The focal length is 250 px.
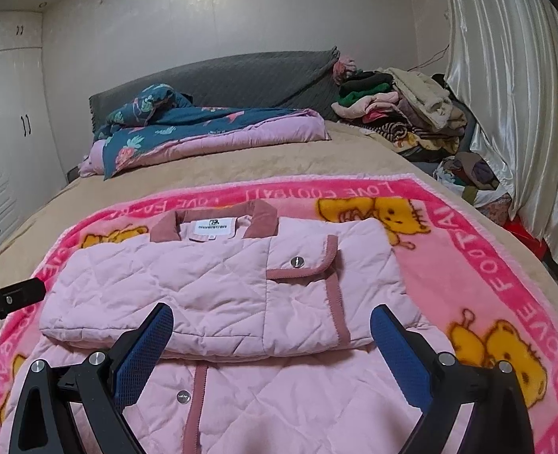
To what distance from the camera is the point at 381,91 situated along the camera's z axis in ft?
4.388

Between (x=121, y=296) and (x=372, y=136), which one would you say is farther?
(x=372, y=136)

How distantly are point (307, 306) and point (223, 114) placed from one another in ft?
4.136

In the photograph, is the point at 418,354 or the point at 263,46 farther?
the point at 263,46

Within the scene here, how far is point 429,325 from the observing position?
22.4 cm

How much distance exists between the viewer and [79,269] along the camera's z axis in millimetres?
280

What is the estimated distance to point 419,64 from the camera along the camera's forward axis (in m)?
1.536

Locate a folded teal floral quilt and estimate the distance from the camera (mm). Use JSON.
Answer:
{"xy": [194, 132], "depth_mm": 1100}

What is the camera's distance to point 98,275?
26.6cm

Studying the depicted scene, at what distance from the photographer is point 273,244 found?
28.7 centimetres

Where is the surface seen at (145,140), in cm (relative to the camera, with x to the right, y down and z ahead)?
(-67.5, -45.0, 106.0)

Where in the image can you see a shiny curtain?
[512, 97]

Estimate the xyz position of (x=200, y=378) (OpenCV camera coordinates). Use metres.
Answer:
(-0.074, 0.144, 0.191)

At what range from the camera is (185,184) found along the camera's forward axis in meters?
0.778

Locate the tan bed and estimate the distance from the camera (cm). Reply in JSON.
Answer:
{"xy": [233, 164], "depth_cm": 89.9}

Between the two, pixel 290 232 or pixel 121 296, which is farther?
pixel 290 232

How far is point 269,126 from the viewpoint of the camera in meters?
1.124

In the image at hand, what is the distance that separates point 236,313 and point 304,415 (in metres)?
0.113

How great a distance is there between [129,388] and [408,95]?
173.8 cm

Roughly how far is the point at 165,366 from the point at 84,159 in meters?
2.568
